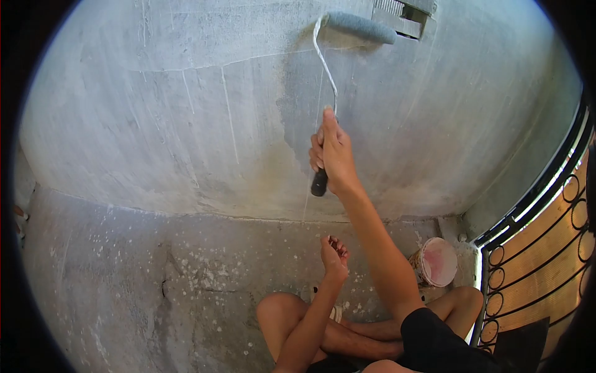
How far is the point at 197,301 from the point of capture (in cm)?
50.4

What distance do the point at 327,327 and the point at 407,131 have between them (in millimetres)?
515

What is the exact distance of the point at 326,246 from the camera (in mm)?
456

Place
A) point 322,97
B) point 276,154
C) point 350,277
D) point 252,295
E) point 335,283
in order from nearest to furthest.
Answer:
1. point 322,97
2. point 335,283
3. point 276,154
4. point 252,295
5. point 350,277

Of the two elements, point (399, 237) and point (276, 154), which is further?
point (399, 237)

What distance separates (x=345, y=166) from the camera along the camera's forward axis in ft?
0.93

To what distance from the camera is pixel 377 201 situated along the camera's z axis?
605mm

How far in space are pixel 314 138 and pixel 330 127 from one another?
0.150 feet

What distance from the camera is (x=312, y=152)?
1.052 feet

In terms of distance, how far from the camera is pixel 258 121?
37.9 centimetres

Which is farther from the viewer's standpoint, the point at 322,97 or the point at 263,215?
the point at 263,215

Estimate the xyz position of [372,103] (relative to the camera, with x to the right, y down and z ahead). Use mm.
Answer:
(130, -173, 343)

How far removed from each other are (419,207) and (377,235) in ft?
1.58

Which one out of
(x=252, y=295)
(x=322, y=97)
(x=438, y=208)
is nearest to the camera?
(x=322, y=97)

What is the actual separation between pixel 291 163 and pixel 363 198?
237 mm

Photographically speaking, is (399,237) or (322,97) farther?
(399,237)

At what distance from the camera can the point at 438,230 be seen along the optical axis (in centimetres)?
69.3

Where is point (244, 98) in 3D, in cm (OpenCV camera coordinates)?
(-12.7, -18.0, 33.6)

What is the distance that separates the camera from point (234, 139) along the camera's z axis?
0.41 metres

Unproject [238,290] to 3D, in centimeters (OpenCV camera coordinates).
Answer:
(-23.5, 34.3, 55.1)

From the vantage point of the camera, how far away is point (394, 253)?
29.0 centimetres

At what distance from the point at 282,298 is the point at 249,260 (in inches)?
10.31

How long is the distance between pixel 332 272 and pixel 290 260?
9.89 inches
